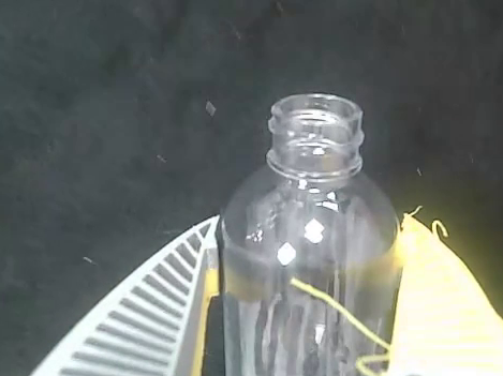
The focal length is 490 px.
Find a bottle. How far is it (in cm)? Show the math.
Position in the image: (308, 220)
Edge pixels: (222, 261), (398, 261)
Apparent size = 398 - 222 = 176 px
Actual size ≈ 4.1 cm
Depth = focal length · actual size / apparent size = 490 · 4.1 / 176 = 11.4 cm
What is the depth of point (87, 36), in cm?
17.4
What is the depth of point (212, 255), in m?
0.116
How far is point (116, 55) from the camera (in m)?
0.174
